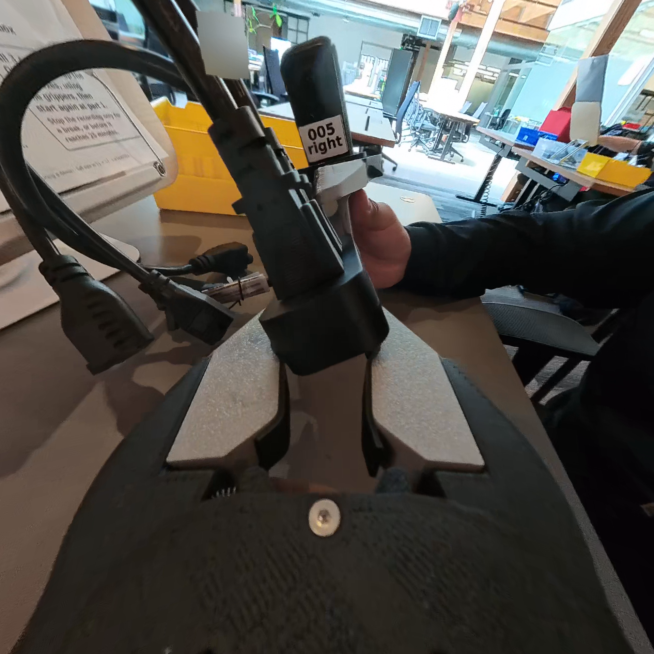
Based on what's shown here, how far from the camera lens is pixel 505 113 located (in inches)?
178.28

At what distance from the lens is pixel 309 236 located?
0.087 m

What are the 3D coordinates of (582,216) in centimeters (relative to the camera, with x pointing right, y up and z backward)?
(30.6, 13.3, -32.9)

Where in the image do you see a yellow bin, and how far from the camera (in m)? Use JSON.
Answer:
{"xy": [198, 170], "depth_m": 0.352}

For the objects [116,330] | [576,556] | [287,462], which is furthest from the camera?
[287,462]

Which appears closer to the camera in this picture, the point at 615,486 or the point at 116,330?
the point at 116,330

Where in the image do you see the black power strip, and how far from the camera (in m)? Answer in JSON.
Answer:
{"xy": [325, 318], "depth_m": 0.088}

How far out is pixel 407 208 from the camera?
1.891 ft

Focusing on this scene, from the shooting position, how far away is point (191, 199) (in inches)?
14.92

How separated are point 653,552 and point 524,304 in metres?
2.052

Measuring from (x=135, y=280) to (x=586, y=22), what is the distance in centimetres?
649.9

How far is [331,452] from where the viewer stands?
0.589 feet

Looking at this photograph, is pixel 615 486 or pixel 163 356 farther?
pixel 615 486

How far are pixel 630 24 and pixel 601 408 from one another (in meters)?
5.881

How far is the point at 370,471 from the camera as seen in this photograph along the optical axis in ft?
0.518

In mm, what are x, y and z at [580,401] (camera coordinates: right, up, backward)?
(289, -85, -313)

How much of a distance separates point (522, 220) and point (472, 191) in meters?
4.439

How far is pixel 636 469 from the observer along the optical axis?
0.238 metres

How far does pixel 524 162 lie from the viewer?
2.330 metres

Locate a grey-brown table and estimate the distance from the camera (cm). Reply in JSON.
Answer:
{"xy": [88, 407], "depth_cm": 17.4}
